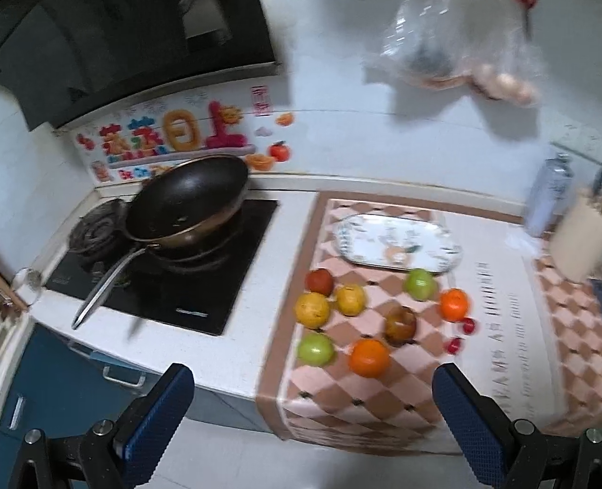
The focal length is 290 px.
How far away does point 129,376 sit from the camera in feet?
1.761

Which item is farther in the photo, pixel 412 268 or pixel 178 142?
pixel 178 142

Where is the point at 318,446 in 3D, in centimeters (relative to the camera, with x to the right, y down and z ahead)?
(6.5, 79.8, 95.2)

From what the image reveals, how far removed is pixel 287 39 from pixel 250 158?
359 mm

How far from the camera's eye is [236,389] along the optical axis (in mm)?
433

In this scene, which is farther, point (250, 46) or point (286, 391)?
point (250, 46)

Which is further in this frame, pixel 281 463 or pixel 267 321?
pixel 281 463

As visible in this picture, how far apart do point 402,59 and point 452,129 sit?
0.879ft

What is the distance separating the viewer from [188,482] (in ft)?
2.806

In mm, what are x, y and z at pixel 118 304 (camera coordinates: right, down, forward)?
(-437, 130, 582)

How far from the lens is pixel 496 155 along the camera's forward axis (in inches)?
23.53

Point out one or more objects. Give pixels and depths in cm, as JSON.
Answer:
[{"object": "checked mat", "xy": [357, 399], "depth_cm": 40.3}, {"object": "brown apple", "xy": [400, 324], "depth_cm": 43.6}, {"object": "patterned oval plate", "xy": [397, 242], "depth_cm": 63.0}, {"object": "black wok", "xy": [188, 204], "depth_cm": 71.0}, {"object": "red apple", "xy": [319, 280], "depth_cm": 52.8}]

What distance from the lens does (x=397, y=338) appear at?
43.8cm

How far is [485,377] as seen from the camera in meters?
0.390

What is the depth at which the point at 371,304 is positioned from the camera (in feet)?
1.734

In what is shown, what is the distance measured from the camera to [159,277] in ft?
2.051

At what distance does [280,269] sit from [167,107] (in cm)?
57.2

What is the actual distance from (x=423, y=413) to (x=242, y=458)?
0.939m
